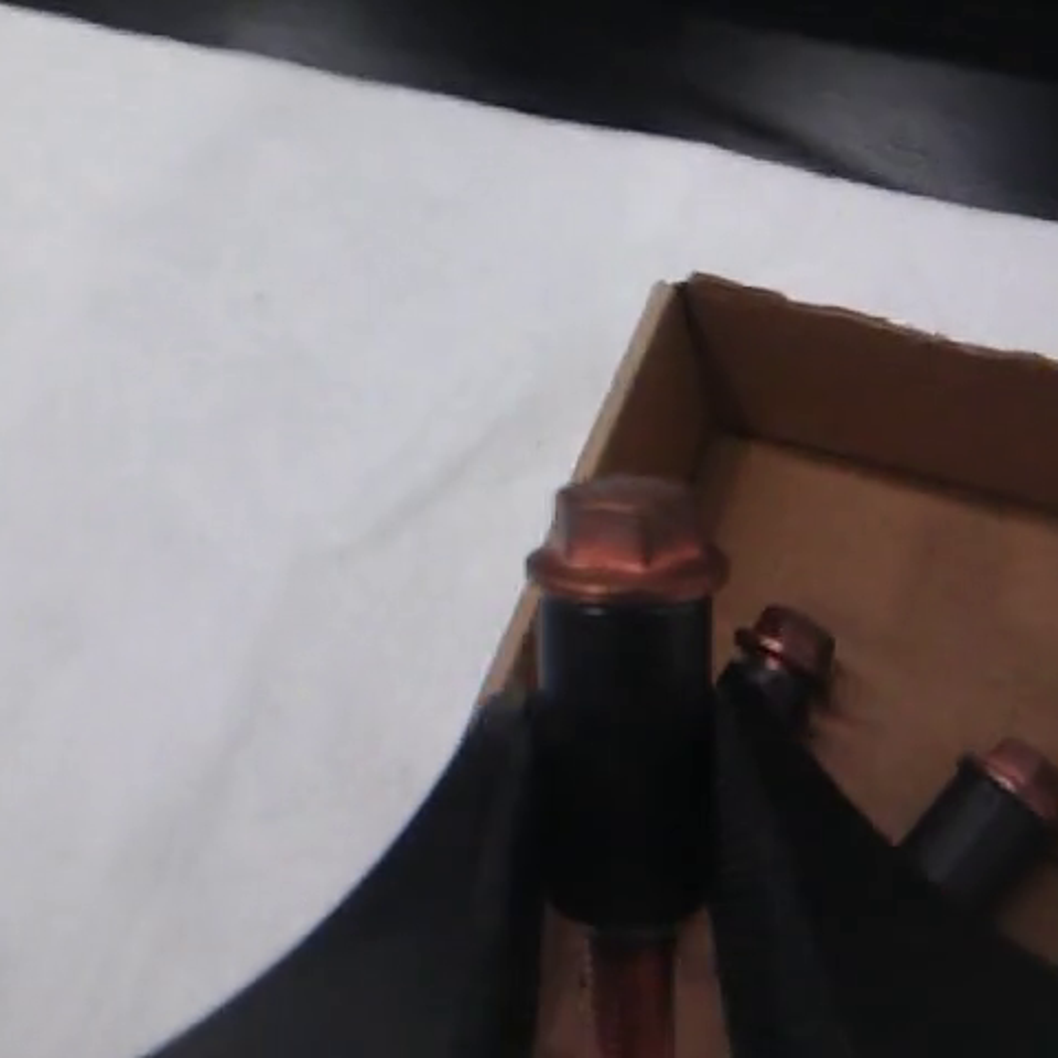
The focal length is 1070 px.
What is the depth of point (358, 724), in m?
0.253
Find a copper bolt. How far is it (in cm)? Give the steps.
Location: (627, 538)
Edge pixels: (547, 540), (708, 540)
Apparent size = 708 - 547 = 161 px
Actual size ~ 1.6 cm
Distance from the camera = focal length * actual size / apparent size = 1070 * 1.6 / 161 = 10.6 cm
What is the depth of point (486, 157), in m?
0.332
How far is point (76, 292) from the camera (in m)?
0.326
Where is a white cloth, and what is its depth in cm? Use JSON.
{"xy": [270, 331], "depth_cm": 30.9}
